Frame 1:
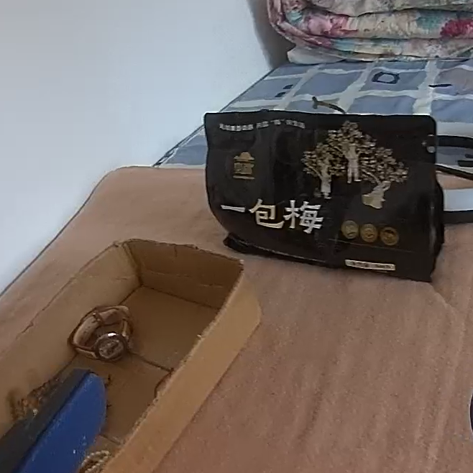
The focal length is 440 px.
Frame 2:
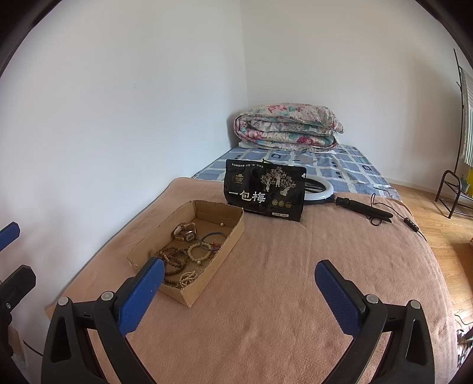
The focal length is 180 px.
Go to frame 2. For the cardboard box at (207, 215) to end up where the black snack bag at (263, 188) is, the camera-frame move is 157 mm right, 75 mm up and 1 mm forward.
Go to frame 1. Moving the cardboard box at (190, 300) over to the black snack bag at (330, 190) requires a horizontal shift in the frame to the right.
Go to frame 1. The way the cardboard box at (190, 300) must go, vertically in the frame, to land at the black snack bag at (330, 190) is up.
